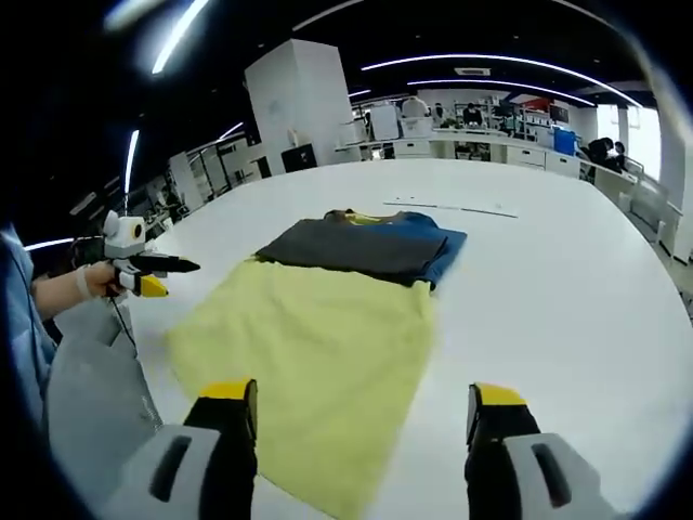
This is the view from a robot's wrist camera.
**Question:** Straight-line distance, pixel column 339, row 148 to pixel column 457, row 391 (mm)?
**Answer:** 2726mm.

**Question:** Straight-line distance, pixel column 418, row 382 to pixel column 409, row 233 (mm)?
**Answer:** 235mm.

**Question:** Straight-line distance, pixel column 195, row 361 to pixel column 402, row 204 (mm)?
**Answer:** 480mm.

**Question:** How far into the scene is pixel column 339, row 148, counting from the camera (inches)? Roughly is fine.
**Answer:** 93in.

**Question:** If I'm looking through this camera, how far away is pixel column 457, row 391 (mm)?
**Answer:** 152mm.

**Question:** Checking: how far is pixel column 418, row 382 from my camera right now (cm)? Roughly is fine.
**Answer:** 17cm.

